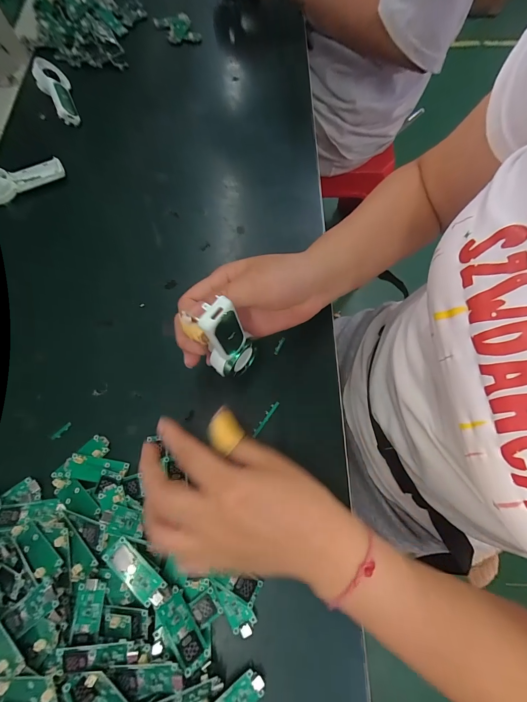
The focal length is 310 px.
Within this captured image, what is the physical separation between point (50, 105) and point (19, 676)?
1.879 feet

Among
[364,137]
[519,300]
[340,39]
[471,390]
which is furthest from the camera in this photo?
[364,137]

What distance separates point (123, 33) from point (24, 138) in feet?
0.72

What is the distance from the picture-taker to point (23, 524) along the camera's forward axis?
23.5 centimetres

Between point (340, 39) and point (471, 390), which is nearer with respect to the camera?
point (471, 390)

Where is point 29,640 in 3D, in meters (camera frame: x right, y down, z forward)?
(-0.157, 0.195, 0.211)

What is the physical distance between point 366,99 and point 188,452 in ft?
2.23

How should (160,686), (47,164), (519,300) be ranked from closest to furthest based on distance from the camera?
(519,300)
(160,686)
(47,164)

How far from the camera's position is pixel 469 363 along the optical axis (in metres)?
0.18

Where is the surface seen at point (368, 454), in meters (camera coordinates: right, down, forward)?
(0.123, 0.122, 0.367)

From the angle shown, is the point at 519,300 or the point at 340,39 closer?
the point at 519,300

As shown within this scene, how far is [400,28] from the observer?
408 millimetres

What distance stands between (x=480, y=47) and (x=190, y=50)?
1.66 meters

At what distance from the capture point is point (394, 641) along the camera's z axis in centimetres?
19.5

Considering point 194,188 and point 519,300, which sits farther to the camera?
point 194,188

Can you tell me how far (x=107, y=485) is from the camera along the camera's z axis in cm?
24.8

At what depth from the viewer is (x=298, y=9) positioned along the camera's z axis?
19.02 inches

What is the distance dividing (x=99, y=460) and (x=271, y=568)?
165 millimetres

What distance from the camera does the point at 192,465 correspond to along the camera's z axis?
198 millimetres

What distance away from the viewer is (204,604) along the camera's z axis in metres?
0.23

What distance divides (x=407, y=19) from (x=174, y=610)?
2.237ft

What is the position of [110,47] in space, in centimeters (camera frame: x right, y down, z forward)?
(-21.1, -41.9, 43.2)

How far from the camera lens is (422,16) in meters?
0.39
